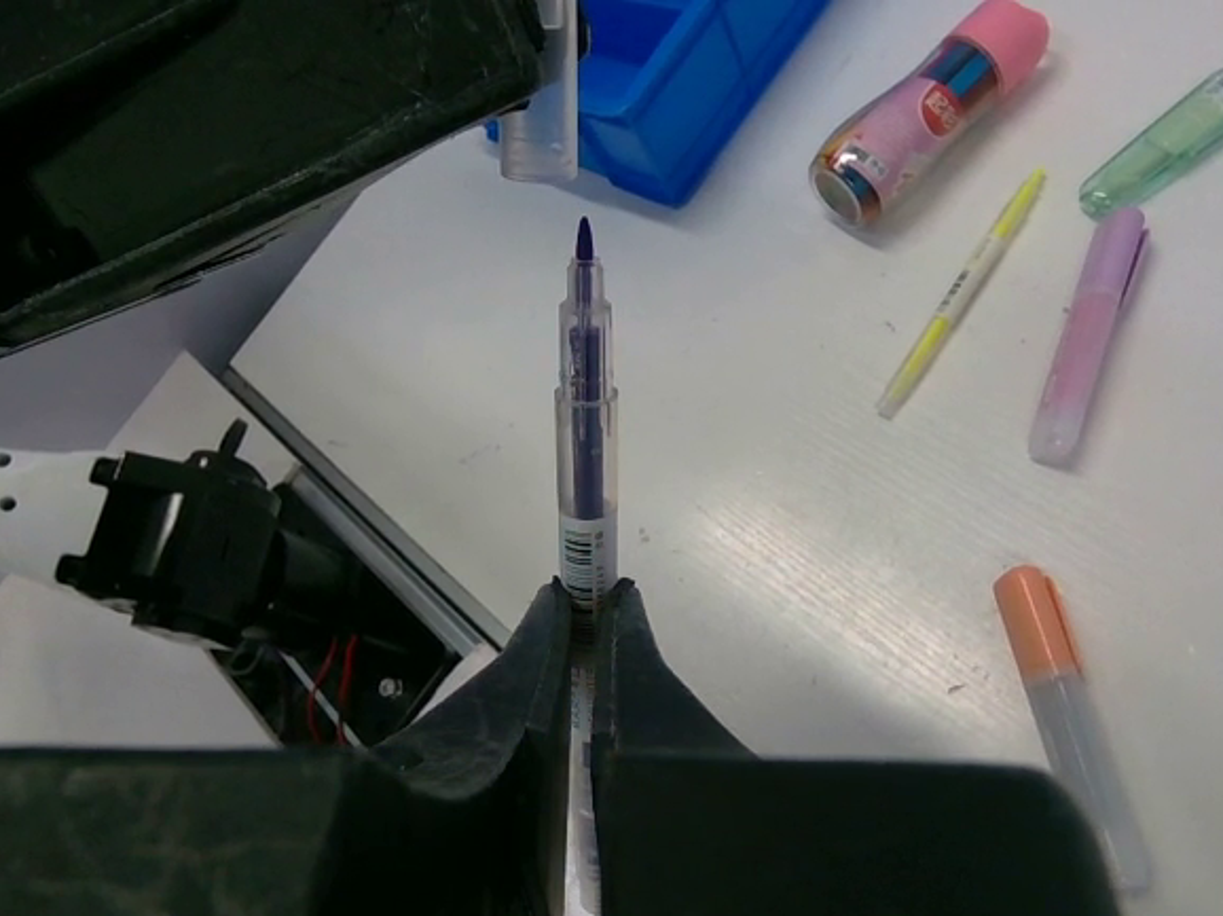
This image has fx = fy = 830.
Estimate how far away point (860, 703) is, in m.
0.35
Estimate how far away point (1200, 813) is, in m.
0.29
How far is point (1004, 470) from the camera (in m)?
0.36
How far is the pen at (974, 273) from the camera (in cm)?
40.9
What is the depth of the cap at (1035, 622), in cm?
31.0
